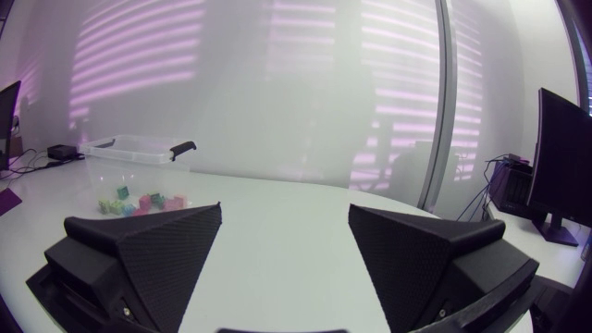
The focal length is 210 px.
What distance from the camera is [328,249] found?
0.41 meters

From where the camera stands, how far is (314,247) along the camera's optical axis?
412mm

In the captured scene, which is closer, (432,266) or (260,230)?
(432,266)

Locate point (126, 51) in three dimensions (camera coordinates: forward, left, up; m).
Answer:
(0.670, 0.749, 0.486)

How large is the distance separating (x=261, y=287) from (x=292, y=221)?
0.24 meters

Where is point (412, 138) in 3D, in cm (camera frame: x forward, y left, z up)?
(81.0, -54.7, 7.7)

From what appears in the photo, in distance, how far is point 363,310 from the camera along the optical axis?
244 millimetres

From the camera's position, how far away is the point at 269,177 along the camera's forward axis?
0.82 m

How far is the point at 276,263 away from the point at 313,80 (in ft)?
2.07

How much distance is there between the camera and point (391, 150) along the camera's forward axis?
818 millimetres

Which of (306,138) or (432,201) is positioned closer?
(432,201)

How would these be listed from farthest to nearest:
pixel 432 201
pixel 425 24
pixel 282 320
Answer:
pixel 425 24 > pixel 432 201 > pixel 282 320

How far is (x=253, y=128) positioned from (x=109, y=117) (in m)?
0.74

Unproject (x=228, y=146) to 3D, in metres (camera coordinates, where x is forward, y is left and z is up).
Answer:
(0.789, 0.230, 0.036)

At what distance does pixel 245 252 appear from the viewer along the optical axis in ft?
1.23

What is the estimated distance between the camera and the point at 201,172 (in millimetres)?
808

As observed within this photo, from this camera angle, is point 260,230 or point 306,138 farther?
point 306,138

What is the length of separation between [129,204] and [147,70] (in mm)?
633

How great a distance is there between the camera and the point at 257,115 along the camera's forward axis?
2.520 feet

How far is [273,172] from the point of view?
818 mm

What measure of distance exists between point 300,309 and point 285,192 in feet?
1.51

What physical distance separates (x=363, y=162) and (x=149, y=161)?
2.474ft

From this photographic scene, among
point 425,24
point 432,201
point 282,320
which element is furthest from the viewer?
point 425,24
